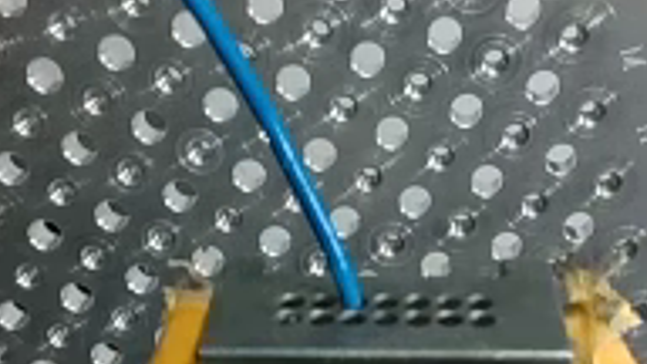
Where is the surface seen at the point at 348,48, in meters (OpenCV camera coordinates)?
(0.006, -0.033, 0.257)

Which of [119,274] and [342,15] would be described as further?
[119,274]

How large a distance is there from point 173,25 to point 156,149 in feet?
0.111

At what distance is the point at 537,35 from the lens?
0.252 meters

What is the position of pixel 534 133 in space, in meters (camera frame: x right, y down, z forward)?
(0.055, -0.013, 0.261)

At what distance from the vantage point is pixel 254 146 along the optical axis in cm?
26.9

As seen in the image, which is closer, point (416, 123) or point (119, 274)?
point (416, 123)

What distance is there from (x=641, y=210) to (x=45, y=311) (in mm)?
169

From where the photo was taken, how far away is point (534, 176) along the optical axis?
26.5cm

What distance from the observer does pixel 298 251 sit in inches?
10.96

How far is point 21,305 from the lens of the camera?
292mm

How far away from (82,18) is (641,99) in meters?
0.142

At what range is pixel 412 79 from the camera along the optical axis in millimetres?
259

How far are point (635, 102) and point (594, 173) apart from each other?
0.069ft

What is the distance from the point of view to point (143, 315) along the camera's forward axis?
0.952 ft

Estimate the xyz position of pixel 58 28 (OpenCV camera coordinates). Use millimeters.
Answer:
(-66, -38, 263)

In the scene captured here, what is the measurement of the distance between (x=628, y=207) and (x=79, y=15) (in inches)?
5.90

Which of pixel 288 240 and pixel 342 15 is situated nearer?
pixel 342 15

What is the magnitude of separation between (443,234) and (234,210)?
57 mm

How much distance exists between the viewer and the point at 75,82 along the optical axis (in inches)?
10.52

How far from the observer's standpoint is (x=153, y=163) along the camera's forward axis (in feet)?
0.897
